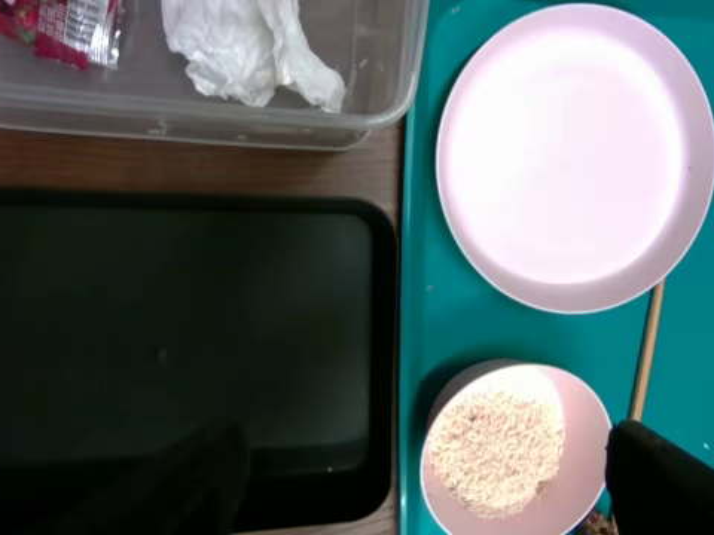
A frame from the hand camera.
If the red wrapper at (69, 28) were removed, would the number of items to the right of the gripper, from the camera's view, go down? No
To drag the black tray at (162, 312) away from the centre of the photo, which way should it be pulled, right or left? Left
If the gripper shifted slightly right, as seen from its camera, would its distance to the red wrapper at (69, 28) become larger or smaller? Larger
